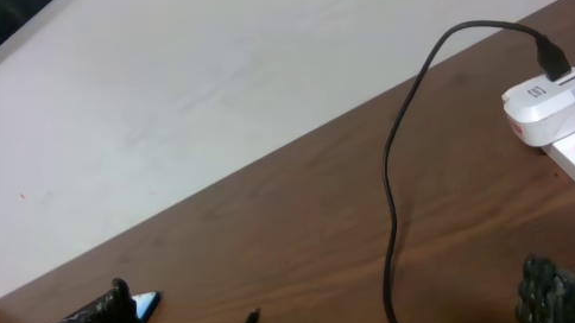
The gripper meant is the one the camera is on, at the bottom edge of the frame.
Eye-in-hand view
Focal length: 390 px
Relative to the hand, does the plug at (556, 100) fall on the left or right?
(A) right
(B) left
A

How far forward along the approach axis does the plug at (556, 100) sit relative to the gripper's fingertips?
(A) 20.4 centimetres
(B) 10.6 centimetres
A

